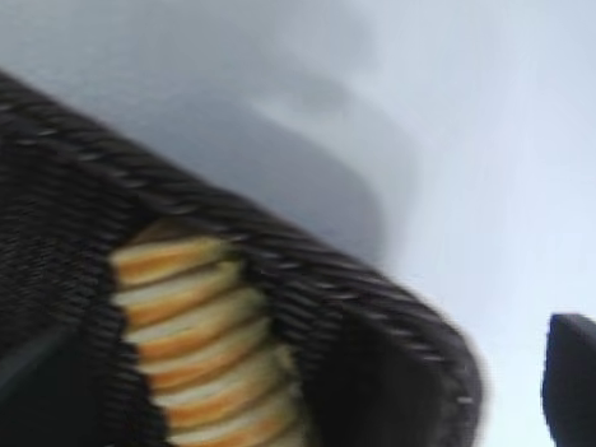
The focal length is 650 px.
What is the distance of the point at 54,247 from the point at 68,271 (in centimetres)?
1.4

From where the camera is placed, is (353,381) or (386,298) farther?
(353,381)

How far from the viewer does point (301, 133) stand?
31.2 centimetres

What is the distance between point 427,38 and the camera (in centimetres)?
30.6

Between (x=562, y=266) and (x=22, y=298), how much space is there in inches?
10.15

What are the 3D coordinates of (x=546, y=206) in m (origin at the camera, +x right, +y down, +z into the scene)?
(0.115, -0.008, 0.301)

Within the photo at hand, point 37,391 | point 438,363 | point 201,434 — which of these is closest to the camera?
point 37,391

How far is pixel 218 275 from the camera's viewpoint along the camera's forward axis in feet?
0.944

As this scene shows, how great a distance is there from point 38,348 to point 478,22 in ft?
0.857

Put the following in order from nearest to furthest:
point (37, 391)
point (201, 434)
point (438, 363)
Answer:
point (37, 391), point (438, 363), point (201, 434)

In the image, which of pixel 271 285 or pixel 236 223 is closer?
pixel 236 223

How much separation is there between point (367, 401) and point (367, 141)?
12.1cm

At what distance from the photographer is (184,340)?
0.284m

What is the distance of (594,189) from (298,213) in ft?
0.447

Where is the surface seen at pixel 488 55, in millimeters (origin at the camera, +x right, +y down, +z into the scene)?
(89, -79, 303)

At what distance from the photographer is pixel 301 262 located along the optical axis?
0.220 meters

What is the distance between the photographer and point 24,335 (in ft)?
1.068

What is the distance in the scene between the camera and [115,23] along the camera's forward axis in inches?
12.63

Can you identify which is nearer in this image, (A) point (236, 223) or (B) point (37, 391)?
(B) point (37, 391)

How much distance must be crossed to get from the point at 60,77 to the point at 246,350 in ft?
0.535

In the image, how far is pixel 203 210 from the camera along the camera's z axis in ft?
0.736

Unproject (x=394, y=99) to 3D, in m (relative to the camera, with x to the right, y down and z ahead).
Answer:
(0.046, -0.059, 0.307)

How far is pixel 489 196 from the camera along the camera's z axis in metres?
0.303
